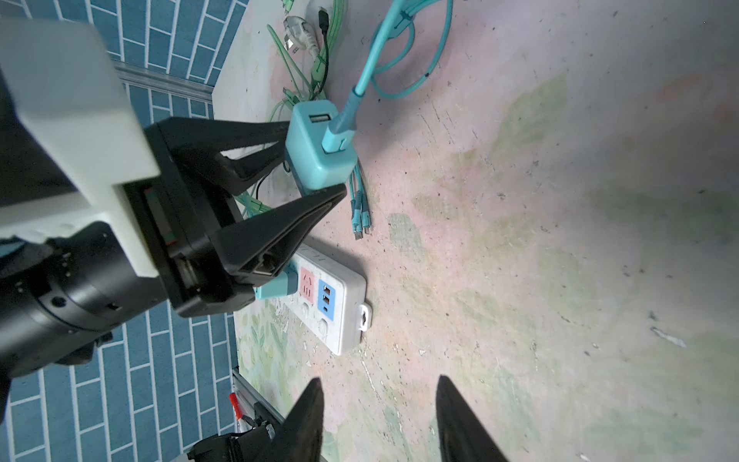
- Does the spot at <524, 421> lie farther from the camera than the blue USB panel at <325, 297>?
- No.
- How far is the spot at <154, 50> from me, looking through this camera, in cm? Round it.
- 59 centimetres.
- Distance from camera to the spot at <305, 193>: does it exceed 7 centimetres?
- Yes.
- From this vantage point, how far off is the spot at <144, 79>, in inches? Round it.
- 25 inches.
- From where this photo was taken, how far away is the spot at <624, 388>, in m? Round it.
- 0.13 metres.
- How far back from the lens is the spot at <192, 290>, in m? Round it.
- 0.13 metres.
